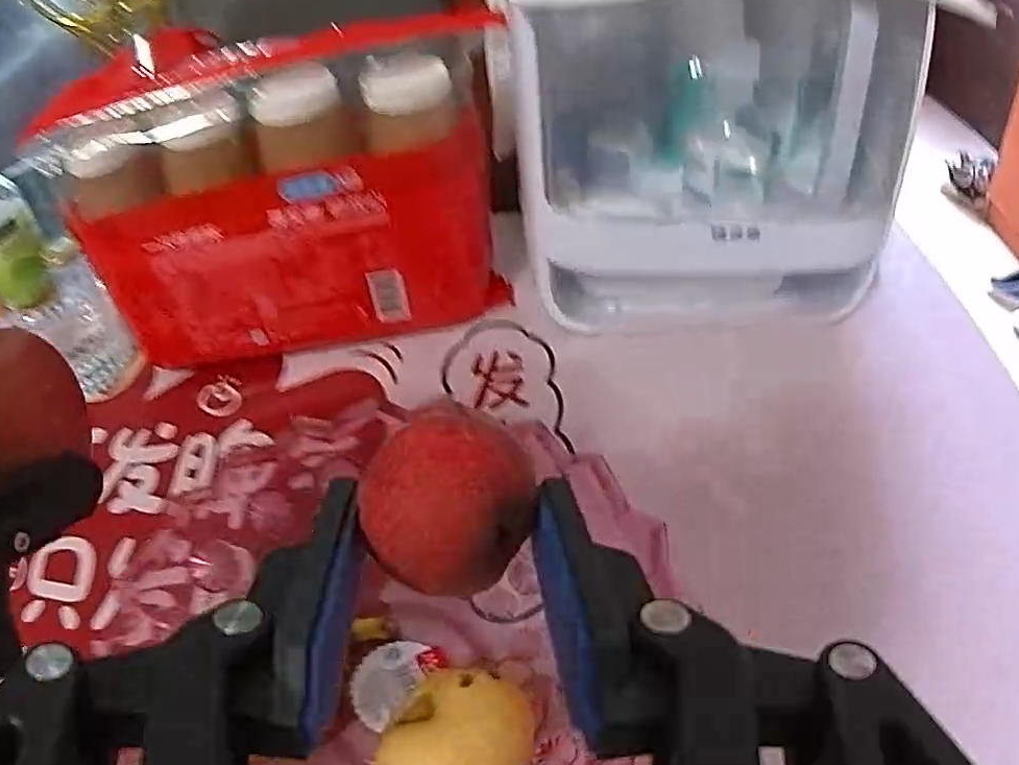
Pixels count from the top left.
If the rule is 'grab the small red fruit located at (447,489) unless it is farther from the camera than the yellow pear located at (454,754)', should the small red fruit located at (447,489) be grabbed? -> Yes
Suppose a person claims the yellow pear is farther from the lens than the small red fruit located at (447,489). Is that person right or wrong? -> Right
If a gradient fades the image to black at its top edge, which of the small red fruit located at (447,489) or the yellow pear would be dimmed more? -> The small red fruit
